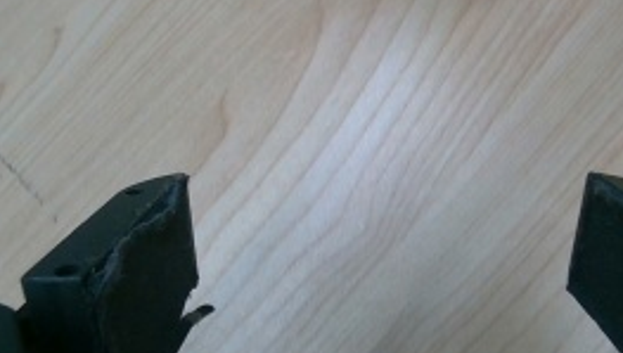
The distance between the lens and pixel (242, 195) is 16.6 centimetres.
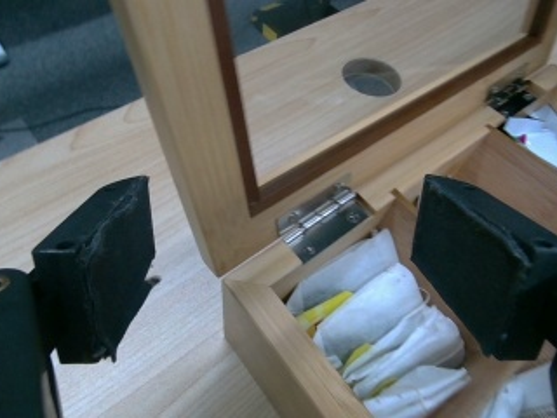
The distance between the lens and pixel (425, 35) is 36.5 centimetres.
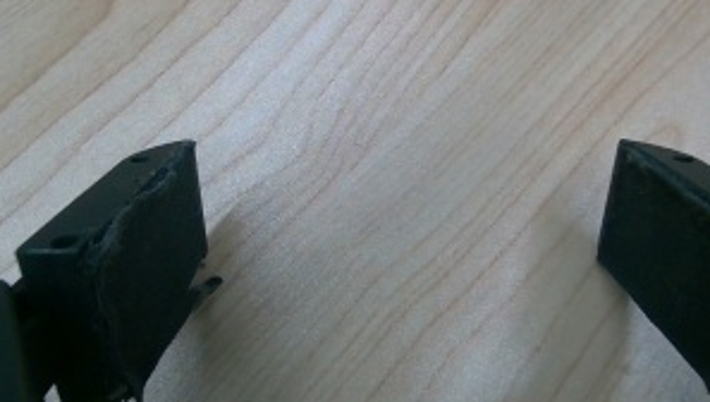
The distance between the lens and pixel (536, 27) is 12.2 centimetres.
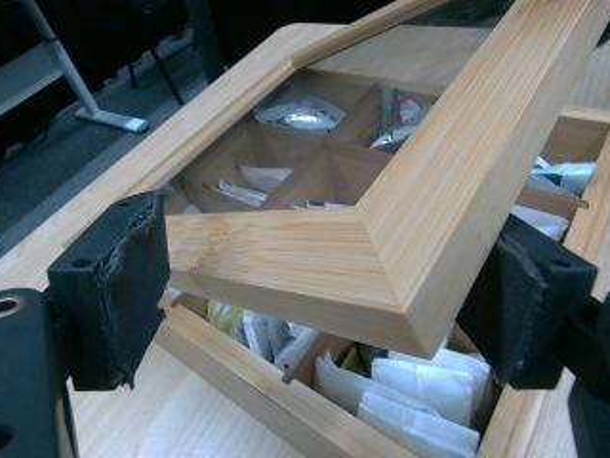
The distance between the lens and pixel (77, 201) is 39.8 centimetres.
